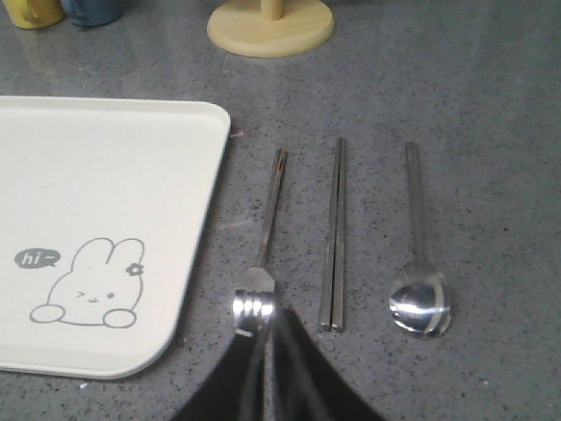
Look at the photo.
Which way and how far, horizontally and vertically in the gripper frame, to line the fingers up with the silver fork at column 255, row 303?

left 0.8 centimeters, then down 8.1 centimeters

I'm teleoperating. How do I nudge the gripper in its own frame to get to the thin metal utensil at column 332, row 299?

right 4.0 centimeters, then down 7.9 centimeters, then forward 16.2 centimeters

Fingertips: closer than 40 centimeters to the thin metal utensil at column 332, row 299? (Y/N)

Y

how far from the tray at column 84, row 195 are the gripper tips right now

29.6 centimeters

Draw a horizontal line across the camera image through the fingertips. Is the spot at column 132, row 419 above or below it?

below

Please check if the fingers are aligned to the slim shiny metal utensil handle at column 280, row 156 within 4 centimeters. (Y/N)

Y

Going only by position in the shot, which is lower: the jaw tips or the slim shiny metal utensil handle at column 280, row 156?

the jaw tips

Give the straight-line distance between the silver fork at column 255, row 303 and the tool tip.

17.9 centimeters

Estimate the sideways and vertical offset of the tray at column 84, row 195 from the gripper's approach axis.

left 14.3 centimeters, then down 4.1 centimeters

